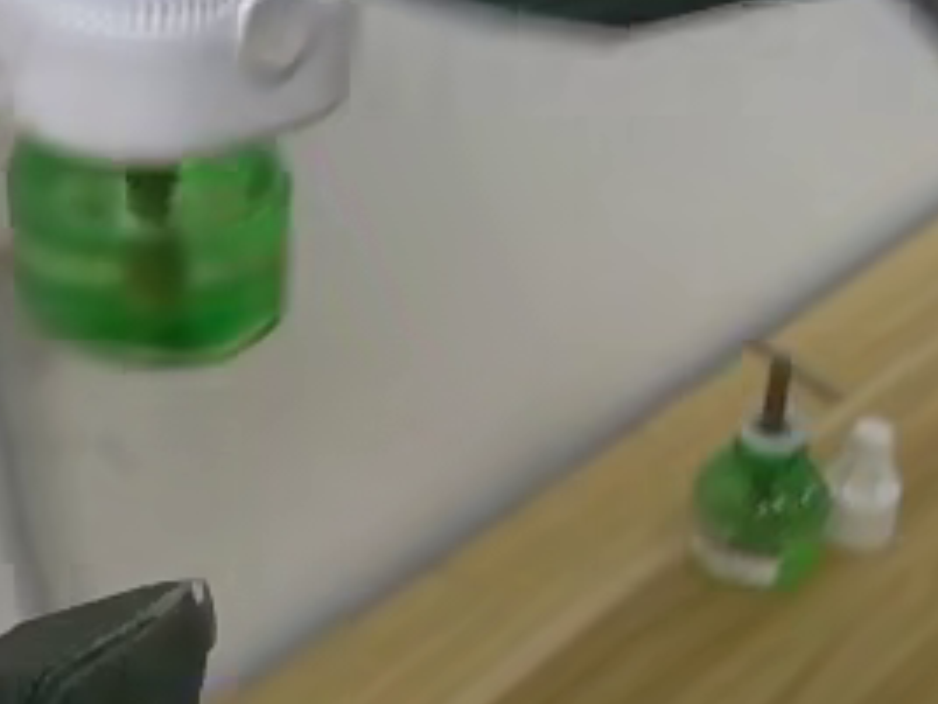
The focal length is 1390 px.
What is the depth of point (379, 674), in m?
0.401
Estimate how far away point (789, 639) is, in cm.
41.2
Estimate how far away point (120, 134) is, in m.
0.172
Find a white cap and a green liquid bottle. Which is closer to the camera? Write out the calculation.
White cap: pixel (862, 485), depth ~ 44.0 cm
Green liquid bottle: pixel (148, 246), depth ~ 19.0 cm
Comparison: 19.0 < 44.0
Closer to the camera: green liquid bottle
